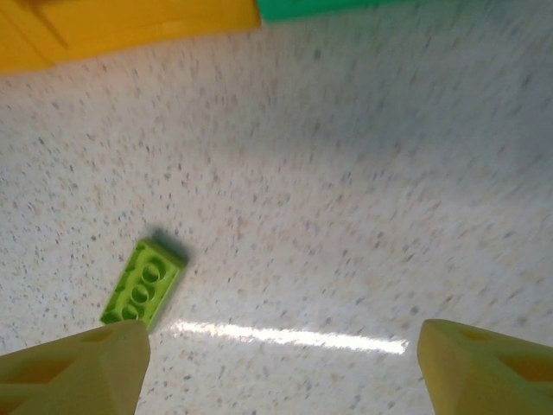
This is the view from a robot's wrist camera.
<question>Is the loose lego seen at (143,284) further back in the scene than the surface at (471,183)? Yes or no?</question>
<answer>Yes.</answer>
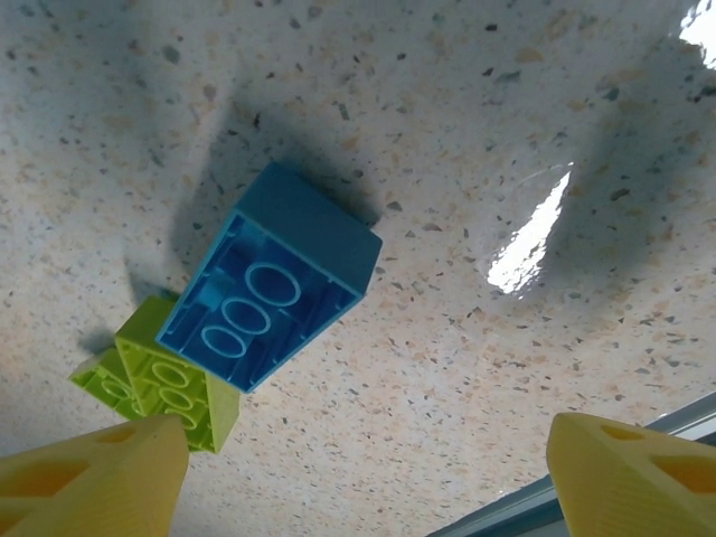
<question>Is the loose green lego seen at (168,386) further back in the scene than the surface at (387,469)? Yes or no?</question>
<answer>No.</answer>
